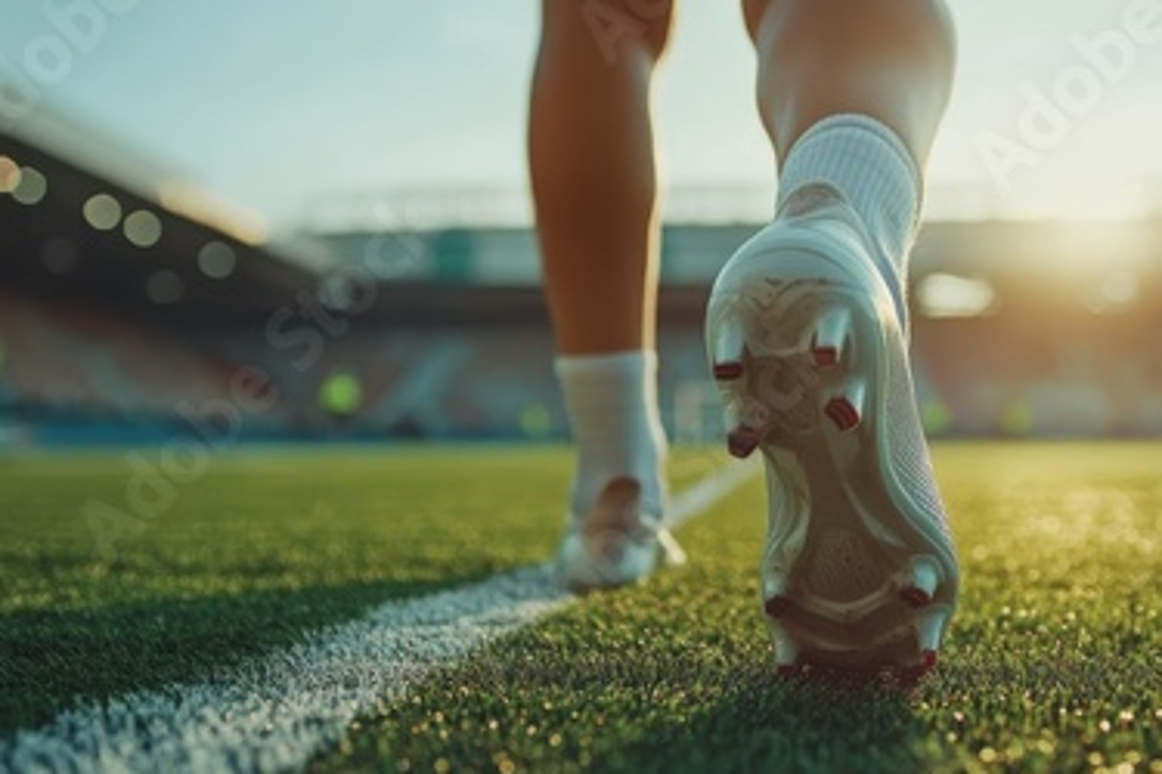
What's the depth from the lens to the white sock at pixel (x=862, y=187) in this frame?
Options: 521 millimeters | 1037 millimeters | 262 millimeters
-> 1037 millimeters
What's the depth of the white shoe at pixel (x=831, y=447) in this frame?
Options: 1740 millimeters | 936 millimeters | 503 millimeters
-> 936 millimeters
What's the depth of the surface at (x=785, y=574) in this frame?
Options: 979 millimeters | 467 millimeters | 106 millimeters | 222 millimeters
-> 979 millimeters
